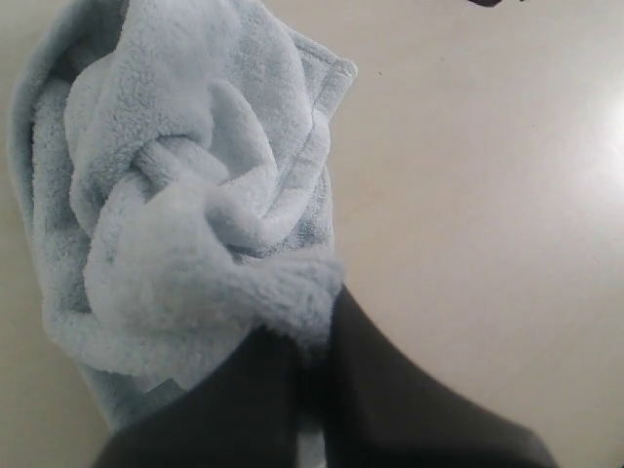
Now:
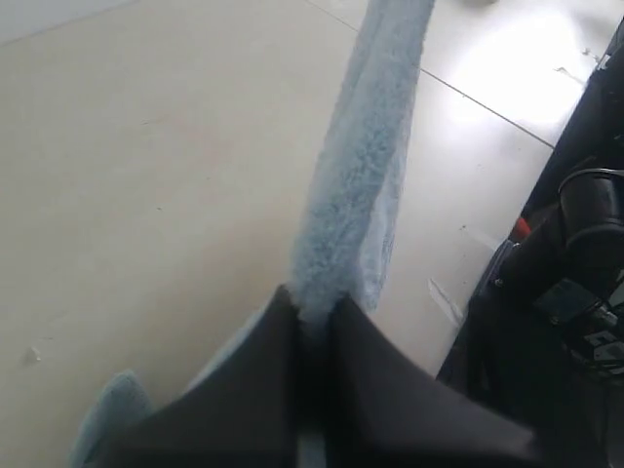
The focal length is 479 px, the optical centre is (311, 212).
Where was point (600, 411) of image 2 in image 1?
out of view
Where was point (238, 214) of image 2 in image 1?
[461, 107]
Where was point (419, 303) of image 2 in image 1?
out of view
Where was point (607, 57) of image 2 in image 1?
out of view
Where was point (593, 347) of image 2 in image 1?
out of view
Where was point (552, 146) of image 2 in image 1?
out of view
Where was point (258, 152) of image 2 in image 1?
[500, 43]
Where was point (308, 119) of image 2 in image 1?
[569, 24]
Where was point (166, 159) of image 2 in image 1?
[390, 15]
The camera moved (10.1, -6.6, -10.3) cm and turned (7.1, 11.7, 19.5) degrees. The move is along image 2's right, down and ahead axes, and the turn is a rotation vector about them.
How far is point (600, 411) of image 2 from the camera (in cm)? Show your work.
In image 1: out of view, so can't triangulate
Estimated depth: about 50.0 cm
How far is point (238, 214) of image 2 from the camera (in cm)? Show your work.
In image 1: (461, 107)
Lens distortion: small
Without the rotation = (461, 107) rotated by (-7.1, -11.7, -19.5) degrees = (327, 144)
Parallax in x = 327 - 238 = 89 px
Pixels from centre = 327 - 311 = 16 px
Depth = (focal length * move right - pixels from centre * move ahead) / parallax = (479 * 10.1 - 16 * (-10.3)) / 89 = (4837.9 - (-164.8)) / 89 = 5002.7 / 89 = 56.2 cm
